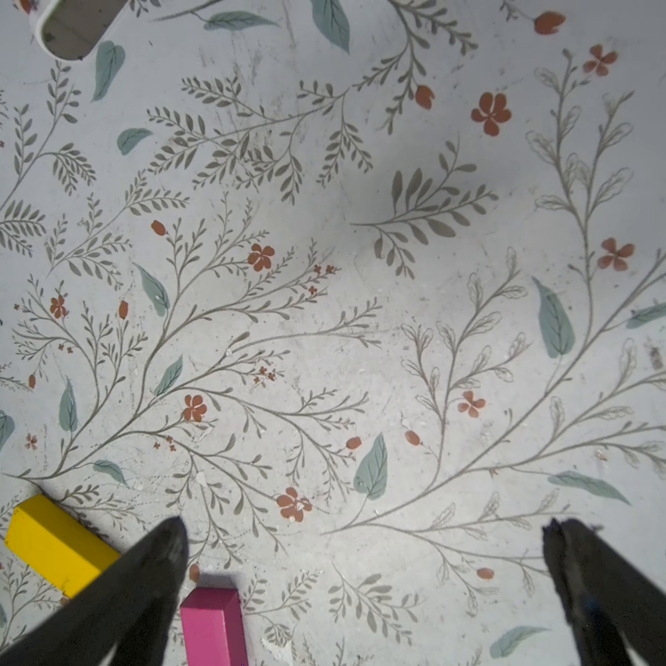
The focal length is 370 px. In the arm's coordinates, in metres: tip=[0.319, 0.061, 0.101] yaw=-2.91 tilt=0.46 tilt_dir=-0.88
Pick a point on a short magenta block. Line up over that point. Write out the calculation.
Short magenta block: at (211, 618)
Spot straight below the gripper: (418, 426)
Gap right in the image ≈ -0.110 m
Gap up in the image ≈ -0.105 m
Image right, in the arm's axes = (cos(yaw), sin(yaw)) = (cos(-2.91), sin(-2.91)) = (-0.973, -0.230)
Image up, in the arm's axes = (-sin(yaw), cos(yaw)) = (0.230, -0.973)
Move = gap right × image right + gap up × image up = -0.110 × (-0.973, -0.230) + (-0.105) × (0.230, -0.973) = (0.083, 0.127) m
Goal = tip + move = (0.319, 0.061) + (0.083, 0.127) = (0.402, 0.188) m
Distance to move = √(0.083² + 0.127²) = 0.152 m
Lined up to begin with (within 0.02 m)? 0.152 ≥ 0.02, so no
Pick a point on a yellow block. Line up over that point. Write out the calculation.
Yellow block: at (49, 539)
Spot straight below the gripper: (418, 426)
Gap right in the image ≈ -0.216 m
Gap up in the image ≈ -0.076 m
Image right, in the arm's axes = (cos(yaw), sin(yaw)) = (cos(-2.91), sin(-2.91)) = (-0.973, -0.230)
Image up, in the arm's axes = (-sin(yaw), cos(yaw)) = (0.230, -0.973)
Move = gap right × image right + gap up × image up = -0.216 × (-0.973, -0.230) + (-0.076) × (0.230, -0.973) = (0.193, 0.124) m
Goal = tip + move = (0.319, 0.061) + (0.193, 0.124) = (0.512, 0.185) m
Distance to move = √(0.193² + 0.124²) = 0.229 m
Lined up to begin with (within 0.02 m)? 0.229 ≥ 0.02, so no
